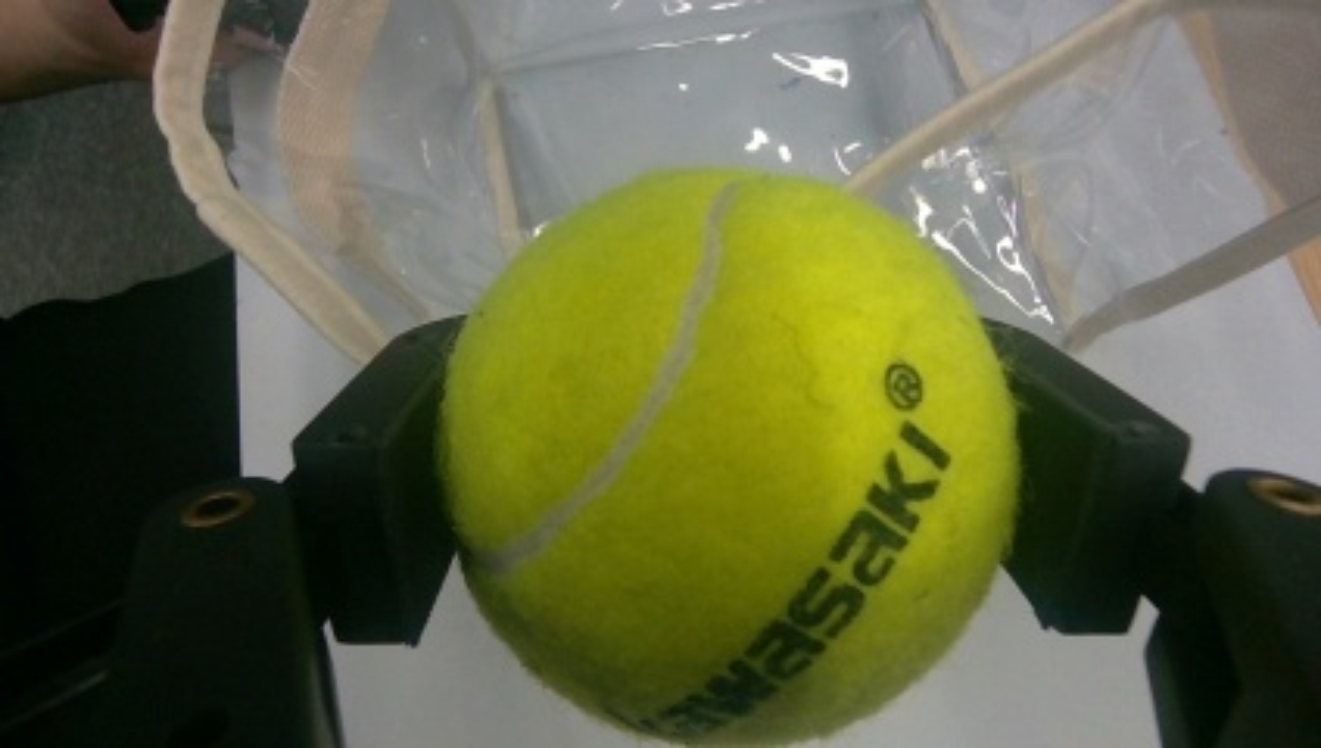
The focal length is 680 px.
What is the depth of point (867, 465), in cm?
6.2
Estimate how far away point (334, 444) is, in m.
0.070
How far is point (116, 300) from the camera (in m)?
0.433
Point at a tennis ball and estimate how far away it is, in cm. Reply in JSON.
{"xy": [730, 453], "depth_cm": 6.2}
